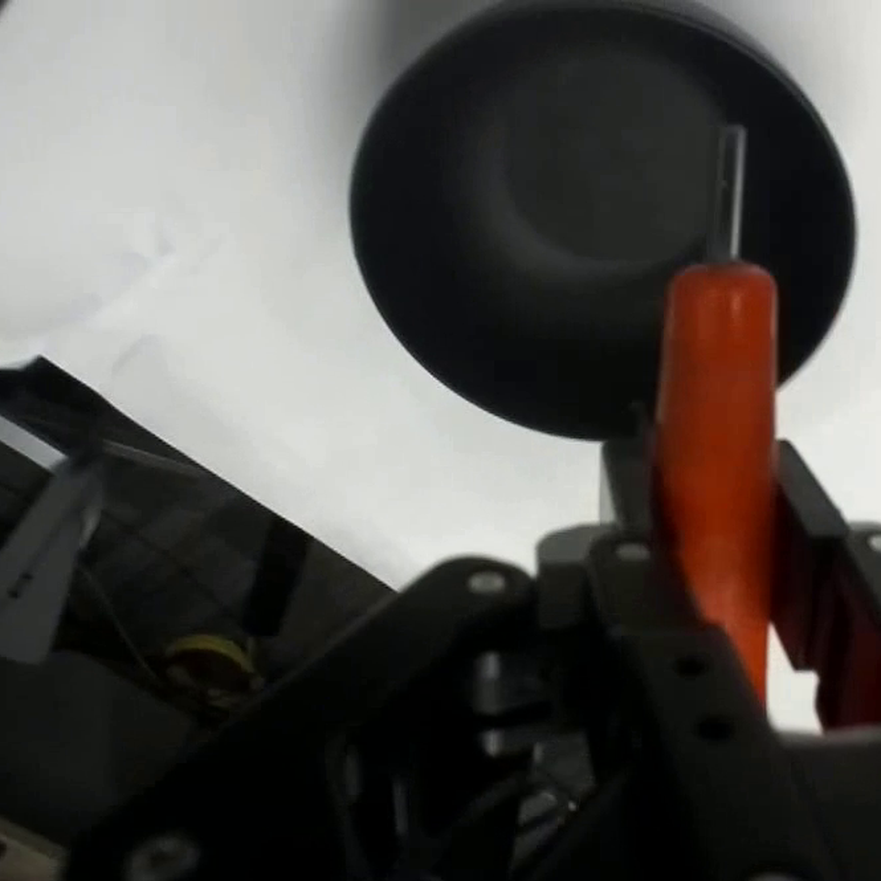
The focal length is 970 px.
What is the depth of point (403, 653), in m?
0.107
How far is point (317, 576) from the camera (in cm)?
186.9
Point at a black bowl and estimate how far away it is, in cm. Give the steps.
Location: (537, 154)
Edge pixels: (368, 288), (825, 129)
Apparent size = sqrt((825 - 368)^2 + (288 - 129)^2) = 484 px
Real size ≈ 17.1 cm
Distance = focal length * real size / apparent size = 970 * 17.1 / 484 = 34.3 cm
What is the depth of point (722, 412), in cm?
14.9
